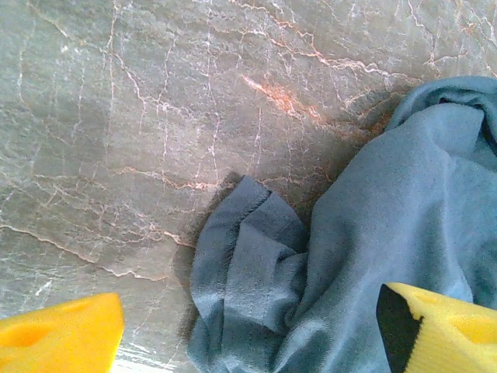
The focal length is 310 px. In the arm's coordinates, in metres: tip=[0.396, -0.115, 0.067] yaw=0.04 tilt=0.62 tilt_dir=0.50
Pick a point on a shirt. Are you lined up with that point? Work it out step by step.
Shirt: pixel (264, 280)
Spot straight below the gripper: (185, 246)
Gap right in the picture ≈ 0.026 m
Gap up in the picture ≈ -0.013 m
Picture right, in the arm's axes = (cos(yaw), sin(yaw)) = (cos(0.04), sin(0.04)) = (0.999, 0.040)
Picture up, in the arm's axes = (-sin(yaw), cos(yaw)) = (-0.040, 0.999)
Move = gap right · picture right + gap up · picture up = 0.026 · (0.999, 0.040) + (-0.013) · (-0.040, 0.999) = (0.026, -0.012) m
Target = tip + move = (0.396, -0.115) + (0.026, -0.012) = (0.422, -0.127) m
Length of the move = √(0.026² + (-0.012)²) = 0.029 m
Lined up (within 0.02 m)? 0.029 ≥ 0.02, so no
